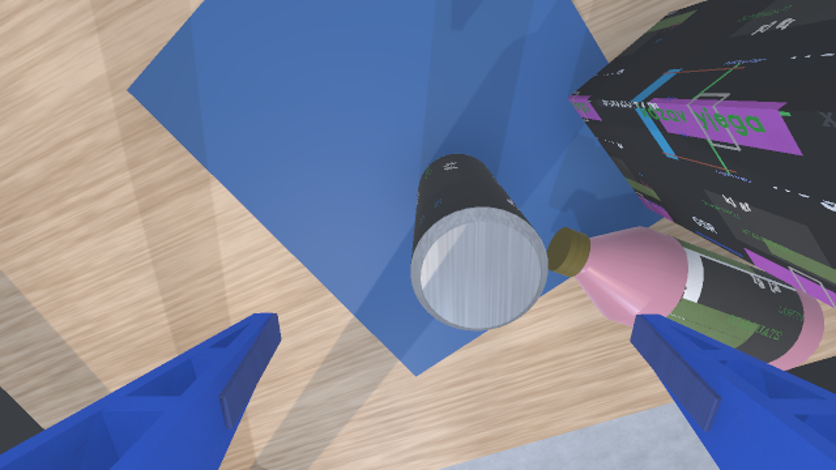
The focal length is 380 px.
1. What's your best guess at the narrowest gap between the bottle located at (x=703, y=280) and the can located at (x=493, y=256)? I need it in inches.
Approximately 1.8 inches.
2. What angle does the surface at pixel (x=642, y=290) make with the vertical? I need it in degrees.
Approximately 58 degrees.
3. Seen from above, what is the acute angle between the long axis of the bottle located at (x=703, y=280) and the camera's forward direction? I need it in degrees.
Approximately 74 degrees.
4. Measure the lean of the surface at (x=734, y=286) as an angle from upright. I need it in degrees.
Approximately 49 degrees.
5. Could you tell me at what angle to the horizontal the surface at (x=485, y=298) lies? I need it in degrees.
Approximately 0 degrees.
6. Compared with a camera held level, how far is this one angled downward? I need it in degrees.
Approximately 69 degrees.
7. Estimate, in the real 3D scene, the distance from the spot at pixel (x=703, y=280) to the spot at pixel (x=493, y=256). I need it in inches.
Approximately 6.5 inches.
